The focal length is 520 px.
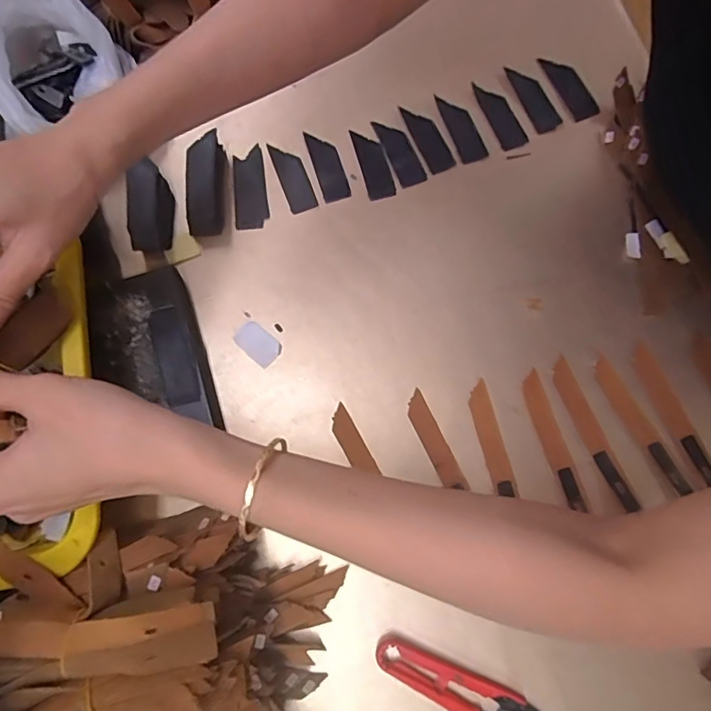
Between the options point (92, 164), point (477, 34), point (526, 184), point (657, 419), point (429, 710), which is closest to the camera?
point (92, 164)

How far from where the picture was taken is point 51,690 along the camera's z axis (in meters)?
0.247

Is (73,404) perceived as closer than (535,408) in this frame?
Yes

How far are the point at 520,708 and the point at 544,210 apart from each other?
1.155ft

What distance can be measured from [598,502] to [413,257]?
0.721 feet

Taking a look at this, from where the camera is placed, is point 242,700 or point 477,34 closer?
point 242,700

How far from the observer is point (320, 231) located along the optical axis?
413 millimetres

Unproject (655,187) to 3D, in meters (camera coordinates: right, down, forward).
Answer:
(0.227, -0.127, 0.390)

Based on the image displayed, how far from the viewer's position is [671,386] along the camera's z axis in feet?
1.245

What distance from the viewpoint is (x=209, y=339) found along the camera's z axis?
395mm

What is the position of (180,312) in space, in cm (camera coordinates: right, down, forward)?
(-13.0, -3.2, 38.2)

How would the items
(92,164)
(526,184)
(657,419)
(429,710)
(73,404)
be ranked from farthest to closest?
(526,184) → (657,419) → (429,710) → (92,164) → (73,404)

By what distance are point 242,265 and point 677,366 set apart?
33.9cm

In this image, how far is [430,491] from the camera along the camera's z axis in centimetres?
25.3

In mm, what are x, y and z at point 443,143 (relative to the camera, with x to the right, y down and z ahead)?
(73, -176, 429)

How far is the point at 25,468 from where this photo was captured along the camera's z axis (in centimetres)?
22.4

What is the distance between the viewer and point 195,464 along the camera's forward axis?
22.9 cm

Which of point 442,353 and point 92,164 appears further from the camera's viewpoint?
point 442,353

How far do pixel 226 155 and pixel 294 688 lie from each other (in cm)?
40.2

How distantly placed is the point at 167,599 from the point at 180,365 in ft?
0.518

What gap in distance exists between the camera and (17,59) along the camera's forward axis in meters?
0.413

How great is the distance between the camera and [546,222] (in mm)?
407
